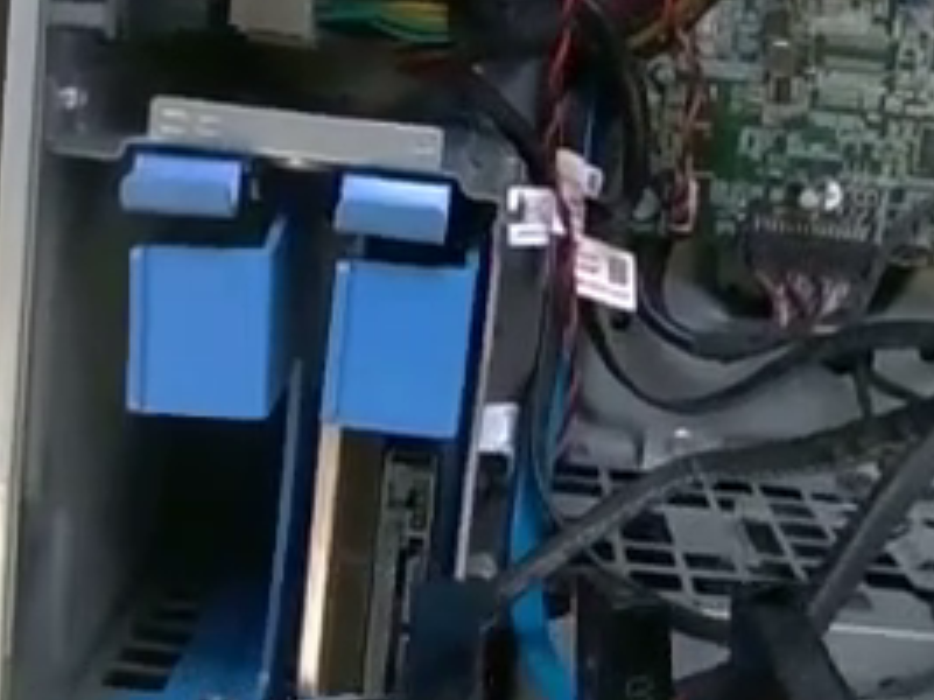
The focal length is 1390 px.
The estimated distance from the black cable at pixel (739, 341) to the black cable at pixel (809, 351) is 1.8cm.
